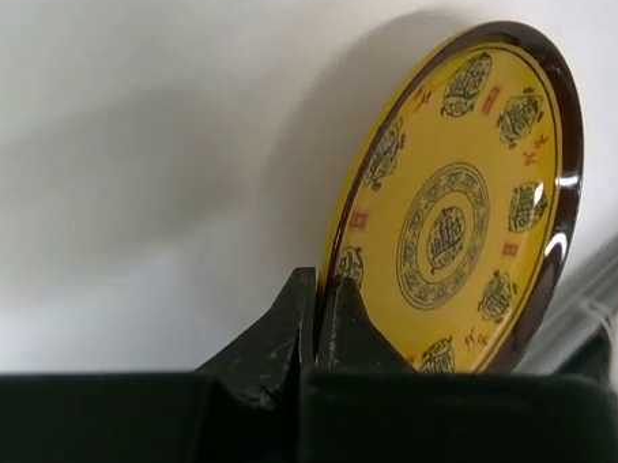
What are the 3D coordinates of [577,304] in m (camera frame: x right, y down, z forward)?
(0.193, 0.052, 0.371)

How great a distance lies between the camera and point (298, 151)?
0.603 ft

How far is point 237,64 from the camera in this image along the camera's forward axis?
16.2cm

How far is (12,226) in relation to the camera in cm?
14.2

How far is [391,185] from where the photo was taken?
6.45 inches

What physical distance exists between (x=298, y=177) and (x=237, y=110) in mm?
33

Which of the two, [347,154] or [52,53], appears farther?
[347,154]

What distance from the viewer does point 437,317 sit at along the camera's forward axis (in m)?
0.202

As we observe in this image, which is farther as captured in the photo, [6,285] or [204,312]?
[204,312]

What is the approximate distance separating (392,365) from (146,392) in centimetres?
5.6

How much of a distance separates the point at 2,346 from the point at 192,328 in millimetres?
55

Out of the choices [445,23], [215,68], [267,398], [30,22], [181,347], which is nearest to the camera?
[267,398]

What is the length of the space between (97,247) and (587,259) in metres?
0.309

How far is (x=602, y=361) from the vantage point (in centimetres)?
37.1

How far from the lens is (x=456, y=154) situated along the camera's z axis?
0.182 m

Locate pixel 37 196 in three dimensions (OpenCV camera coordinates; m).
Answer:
(-0.070, -0.009, 0.143)

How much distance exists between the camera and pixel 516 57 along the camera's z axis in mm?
175

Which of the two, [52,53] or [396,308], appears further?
[396,308]

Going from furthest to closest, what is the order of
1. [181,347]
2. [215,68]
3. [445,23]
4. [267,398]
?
[445,23] > [181,347] > [215,68] > [267,398]

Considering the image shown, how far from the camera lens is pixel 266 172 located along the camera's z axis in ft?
0.588

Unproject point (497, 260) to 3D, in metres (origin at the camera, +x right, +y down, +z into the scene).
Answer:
(0.078, 0.012, 0.216)

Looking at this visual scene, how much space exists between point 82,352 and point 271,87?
3.88 inches

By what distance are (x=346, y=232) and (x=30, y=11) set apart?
0.312ft
